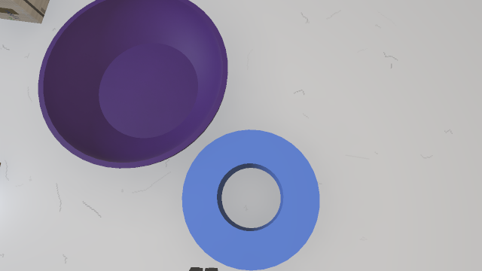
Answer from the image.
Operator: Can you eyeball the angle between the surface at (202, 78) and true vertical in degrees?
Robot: Approx. 50°
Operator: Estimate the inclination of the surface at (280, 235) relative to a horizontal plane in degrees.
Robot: Approx. 0°
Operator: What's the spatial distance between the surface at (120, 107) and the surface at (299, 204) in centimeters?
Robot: Approx. 11.5 centimeters
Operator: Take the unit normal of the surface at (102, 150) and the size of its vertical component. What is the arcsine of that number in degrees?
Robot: Approx. 35°
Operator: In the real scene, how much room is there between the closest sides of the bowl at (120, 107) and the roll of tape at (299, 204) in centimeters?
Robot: Approx. 0.6 centimeters
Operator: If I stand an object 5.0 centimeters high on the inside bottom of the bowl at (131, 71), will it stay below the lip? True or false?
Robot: False
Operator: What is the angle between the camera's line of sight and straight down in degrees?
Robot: Approx. 13°
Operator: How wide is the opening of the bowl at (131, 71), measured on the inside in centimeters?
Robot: Approx. 9.5 centimeters
